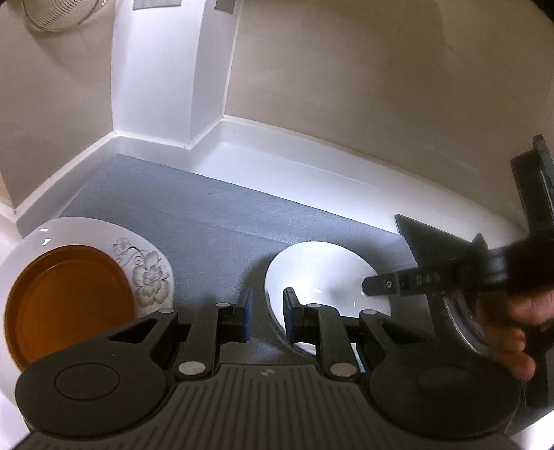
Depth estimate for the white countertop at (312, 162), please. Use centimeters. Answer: 48 cm
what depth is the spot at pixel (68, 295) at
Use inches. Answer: 7 in
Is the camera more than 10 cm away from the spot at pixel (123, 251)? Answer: yes
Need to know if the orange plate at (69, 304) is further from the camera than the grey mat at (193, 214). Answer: no
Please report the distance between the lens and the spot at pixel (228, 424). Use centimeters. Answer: 4 cm
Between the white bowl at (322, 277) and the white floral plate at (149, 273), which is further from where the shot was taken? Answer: the white bowl
